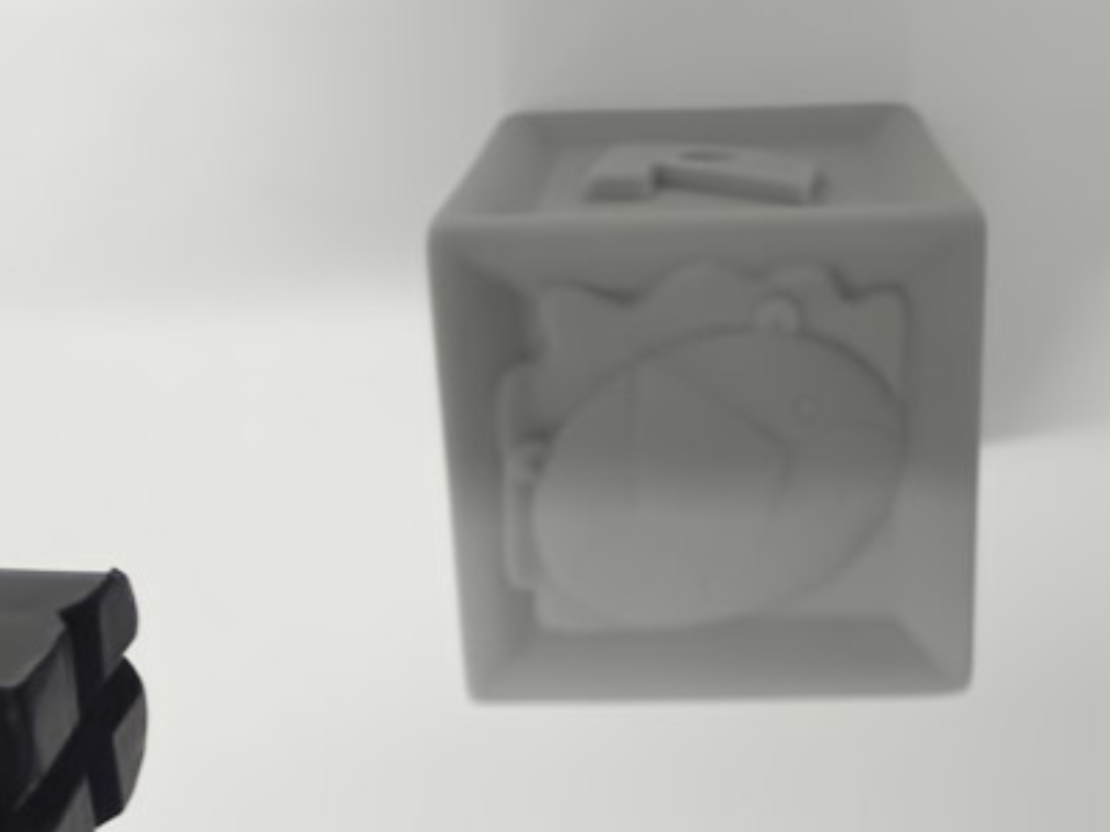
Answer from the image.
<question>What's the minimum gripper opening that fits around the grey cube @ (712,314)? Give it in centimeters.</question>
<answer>It's about 5.4 centimetres across.</answer>
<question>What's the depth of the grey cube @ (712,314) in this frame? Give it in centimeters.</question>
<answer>Around 13.8 centimetres.</answer>
